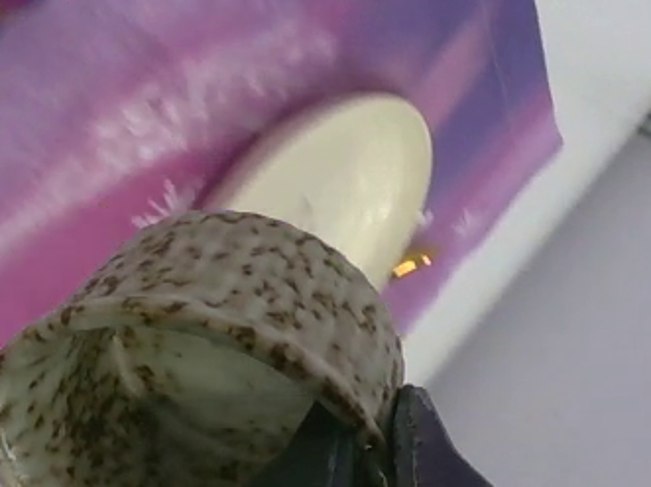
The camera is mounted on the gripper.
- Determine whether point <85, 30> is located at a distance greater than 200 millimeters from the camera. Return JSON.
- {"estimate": true}
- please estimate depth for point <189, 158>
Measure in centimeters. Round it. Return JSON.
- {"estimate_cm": 34}
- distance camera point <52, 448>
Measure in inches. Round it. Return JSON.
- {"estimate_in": 6}
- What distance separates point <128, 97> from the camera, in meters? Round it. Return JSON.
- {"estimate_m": 0.30}
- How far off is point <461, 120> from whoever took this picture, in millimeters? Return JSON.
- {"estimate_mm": 519}
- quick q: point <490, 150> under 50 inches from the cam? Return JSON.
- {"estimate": true}
